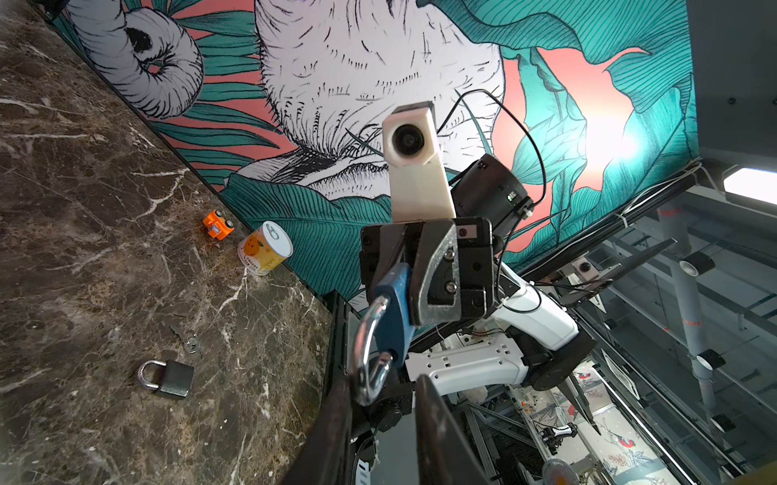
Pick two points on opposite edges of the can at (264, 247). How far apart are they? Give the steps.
Real span ~ 7.0 cm
Opposite edges: (251, 233), (278, 264)
Span in the image = sqrt((278 - 251)**2 + (264 - 233)**2) = 41 px
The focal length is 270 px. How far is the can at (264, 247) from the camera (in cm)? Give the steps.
Depth = focal length * real span / span in the image = 270 * 7.0 / 41 = 46.1 cm
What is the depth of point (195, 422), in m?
0.290
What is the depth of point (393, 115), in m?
0.184
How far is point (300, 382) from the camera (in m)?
0.447
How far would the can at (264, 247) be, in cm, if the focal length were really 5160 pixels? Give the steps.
Depth = focal length * real span / span in the image = 5160 * 7.0 / 41 = 881.0 cm
